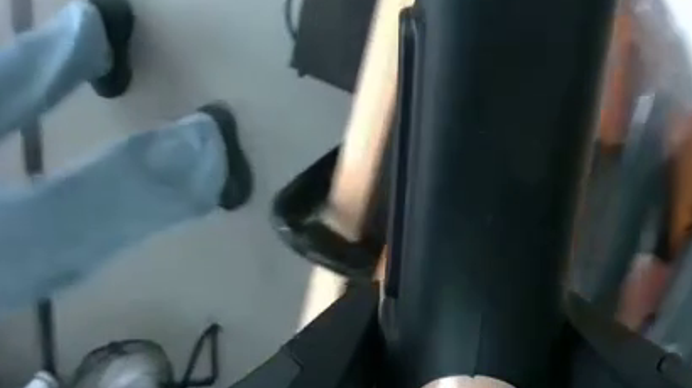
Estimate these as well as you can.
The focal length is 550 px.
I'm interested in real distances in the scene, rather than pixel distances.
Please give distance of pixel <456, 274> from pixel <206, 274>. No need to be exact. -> 1.7 m
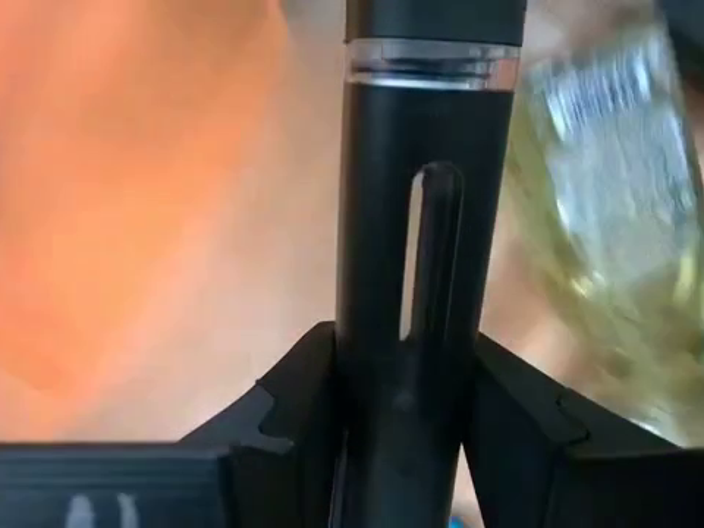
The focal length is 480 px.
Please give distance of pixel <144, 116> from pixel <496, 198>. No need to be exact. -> 0.2 m
